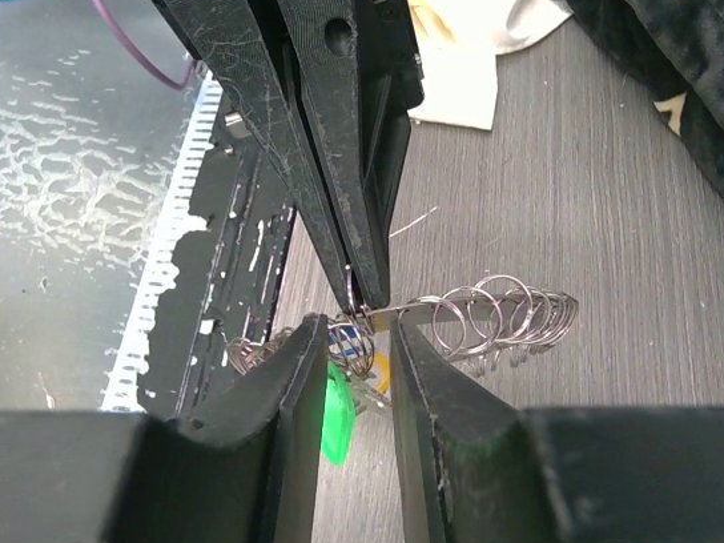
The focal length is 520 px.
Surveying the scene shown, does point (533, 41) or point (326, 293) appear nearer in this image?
point (326, 293)

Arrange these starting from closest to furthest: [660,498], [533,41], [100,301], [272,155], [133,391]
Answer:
[660,498] < [272,155] < [133,391] < [100,301] < [533,41]

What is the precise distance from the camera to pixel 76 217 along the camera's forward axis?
1.665 feet

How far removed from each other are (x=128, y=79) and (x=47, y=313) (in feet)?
0.870

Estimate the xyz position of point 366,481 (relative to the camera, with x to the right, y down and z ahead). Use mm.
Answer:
(4, 158, 394)

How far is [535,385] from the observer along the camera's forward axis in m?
0.403

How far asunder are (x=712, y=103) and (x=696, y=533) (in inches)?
16.81

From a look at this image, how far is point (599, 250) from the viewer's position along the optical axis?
43.5cm

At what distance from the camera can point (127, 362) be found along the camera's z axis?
449 mm

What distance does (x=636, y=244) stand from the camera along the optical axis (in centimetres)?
43.3

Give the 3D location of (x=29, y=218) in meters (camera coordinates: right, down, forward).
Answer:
(-0.328, -0.052, 0.514)

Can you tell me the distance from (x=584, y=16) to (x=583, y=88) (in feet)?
0.232

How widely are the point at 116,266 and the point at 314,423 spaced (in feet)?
1.410

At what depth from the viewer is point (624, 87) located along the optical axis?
487 millimetres

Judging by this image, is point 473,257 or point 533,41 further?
point 533,41

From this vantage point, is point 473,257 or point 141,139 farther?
point 141,139

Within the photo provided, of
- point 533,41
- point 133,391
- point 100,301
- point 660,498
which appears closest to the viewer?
point 660,498

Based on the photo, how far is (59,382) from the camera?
0.450 m

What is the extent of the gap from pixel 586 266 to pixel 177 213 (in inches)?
14.57

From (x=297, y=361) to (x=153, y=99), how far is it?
1.729 ft

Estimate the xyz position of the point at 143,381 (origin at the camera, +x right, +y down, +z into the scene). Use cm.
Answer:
(-18.5, 9.3, 44.1)

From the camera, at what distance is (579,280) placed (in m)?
0.428

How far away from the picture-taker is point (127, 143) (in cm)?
53.3
